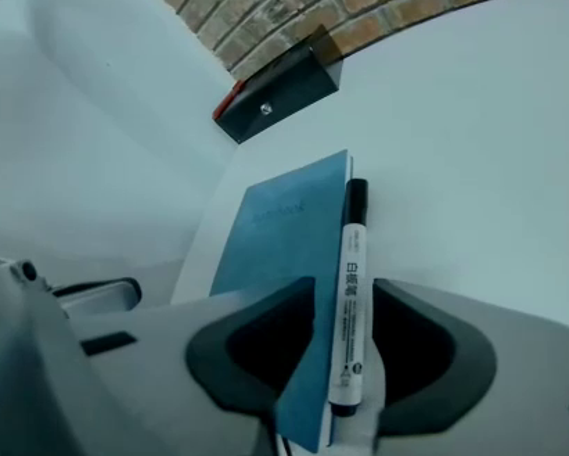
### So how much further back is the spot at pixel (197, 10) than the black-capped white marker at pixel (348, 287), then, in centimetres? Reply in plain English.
The front-to-back separation from the black-capped white marker at pixel (348, 287) back to the spot at pixel (197, 10) is 16.8 centimeters.

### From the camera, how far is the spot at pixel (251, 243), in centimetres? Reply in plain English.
The spot at pixel (251, 243) has a depth from the camera of 21.4 centimeters.

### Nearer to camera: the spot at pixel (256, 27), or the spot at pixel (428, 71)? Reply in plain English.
The spot at pixel (256, 27) and the spot at pixel (428, 71) differ in depth, and the closer of them is the spot at pixel (428, 71).

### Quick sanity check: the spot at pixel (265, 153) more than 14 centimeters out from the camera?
Yes.

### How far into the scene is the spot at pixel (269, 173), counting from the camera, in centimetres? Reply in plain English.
The spot at pixel (269, 173) lies at roughly 27.5 centimeters from the camera.

